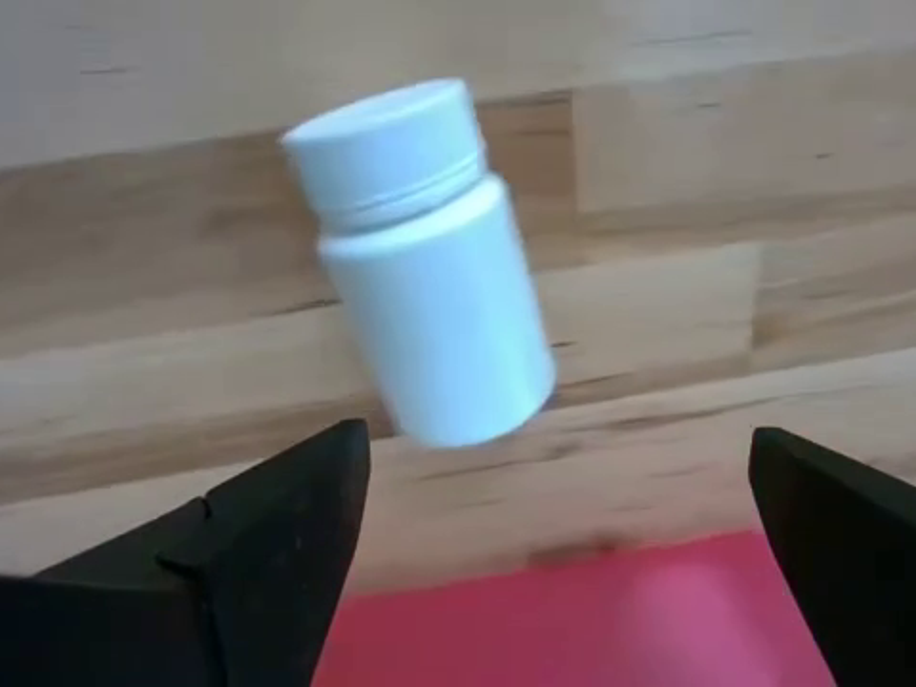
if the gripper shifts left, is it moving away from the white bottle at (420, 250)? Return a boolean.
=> False
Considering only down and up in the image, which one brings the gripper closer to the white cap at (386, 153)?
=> up
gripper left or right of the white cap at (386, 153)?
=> right
